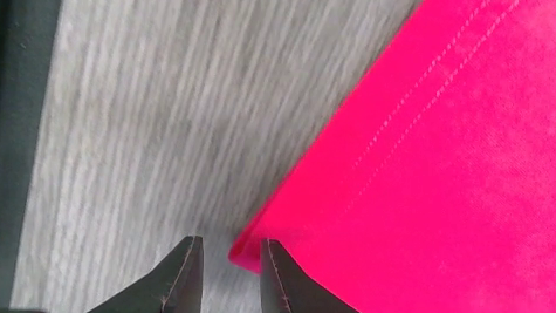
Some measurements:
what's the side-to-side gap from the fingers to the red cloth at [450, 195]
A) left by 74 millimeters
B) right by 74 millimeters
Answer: B
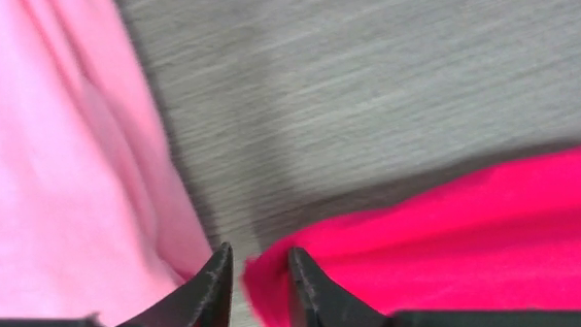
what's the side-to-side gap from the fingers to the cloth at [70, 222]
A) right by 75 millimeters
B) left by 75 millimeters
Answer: B
